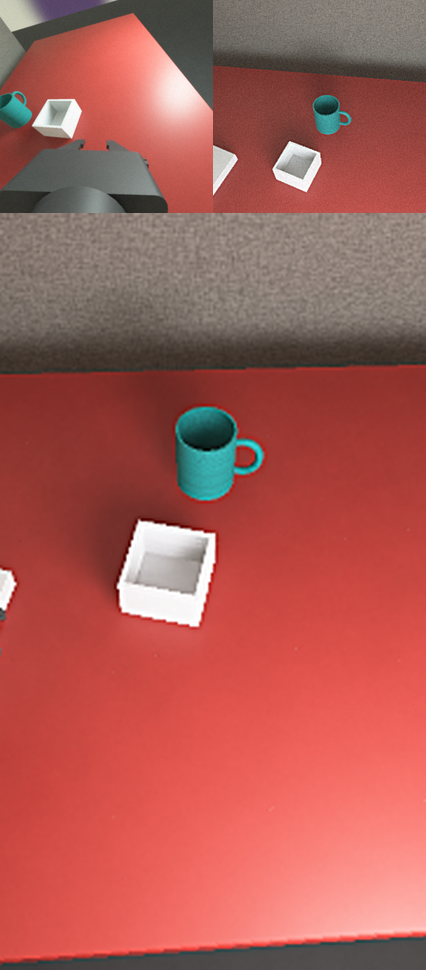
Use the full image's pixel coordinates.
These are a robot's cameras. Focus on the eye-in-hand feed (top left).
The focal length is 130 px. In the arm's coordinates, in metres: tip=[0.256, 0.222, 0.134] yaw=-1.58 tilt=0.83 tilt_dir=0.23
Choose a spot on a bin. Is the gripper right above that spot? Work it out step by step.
Bin: pixel (56, 117)
Where the gripper would land if lowered straight down: (116, 173)
Offset right in the picture: about -0.199 m
Offset up in the picture: about 0.167 m
Picture right, in the arm's axes = (cos(yaw), sin(yaw)) = (cos(-1.58), sin(-1.58)) = (-0.009, -1.000)
Picture up, in the arm's axes = (-sin(yaw), cos(yaw)) = (1.000, -0.009)
Move = offset right * picture right + offset up * picture up = -0.199 * (-0.009, -1.000) + 0.167 * (1.000, -0.009) = (0.169, 0.197) m
Target = tip + move = (0.256, 0.222) + (0.169, 0.197) = (0.425, 0.419) m
Distance to move = sqrt(0.169^2 + 0.197^2) = 0.260 m
Lined up (within 0.02 m)? 0.260 >= 0.02, so no
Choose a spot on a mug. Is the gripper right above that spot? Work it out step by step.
Mug: pixel (11, 110)
Where the gripper would land if lowered straight down: (116, 173)
Offset right in the picture: about -0.312 m
Offset up in the picture: about 0.160 m
Picture right, in the arm's axes = (cos(yaw), sin(yaw)) = (cos(-1.58), sin(-1.58)) = (-0.009, -1.000)
Picture up, in the arm's axes = (-sin(yaw), cos(yaw)) = (1.000, -0.009)
Move = offset right * picture right + offset up * picture up = -0.312 * (-0.009, -1.000) + 0.160 * (1.000, -0.009) = (0.163, 0.311) m
Target = tip + move = (0.256, 0.222) + (0.163, 0.311) = (0.419, 0.533) m
Distance to move = sqrt(0.163^2 + 0.311^2) = 0.351 m
Lined up (within 0.02 m)? 0.351 >= 0.02, so no
